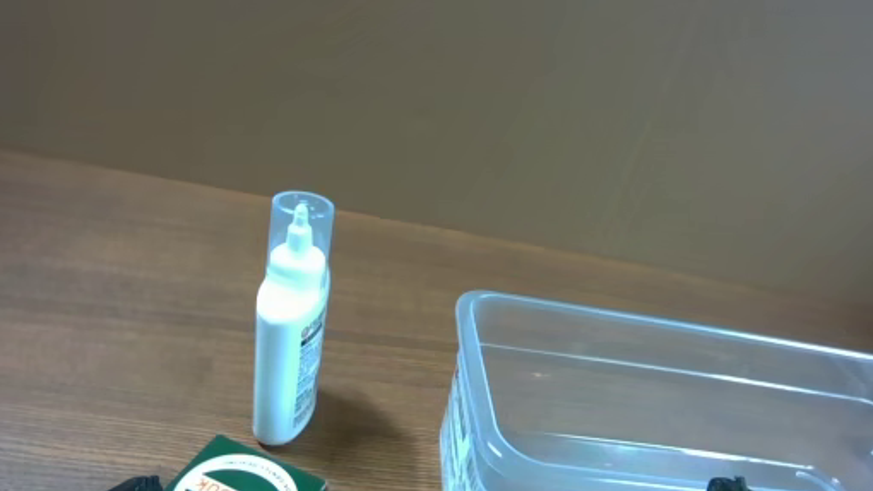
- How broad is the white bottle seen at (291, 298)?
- 0.034 meters.
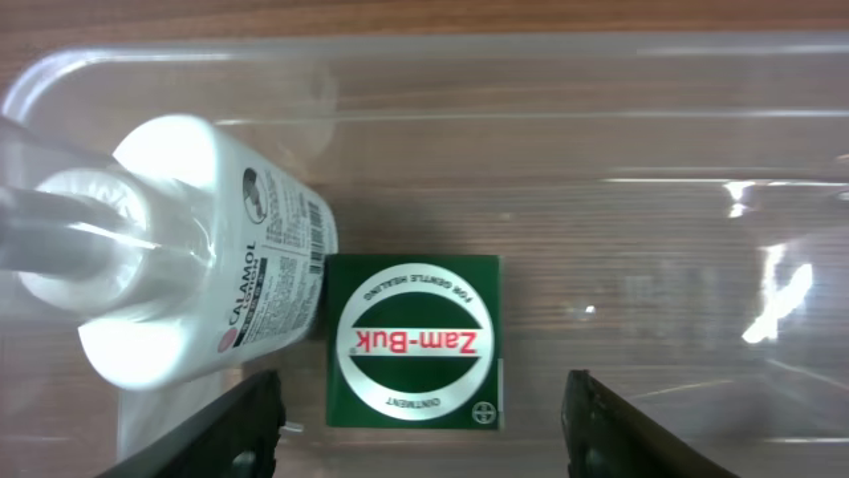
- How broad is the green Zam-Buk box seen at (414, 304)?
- 0.061 meters.
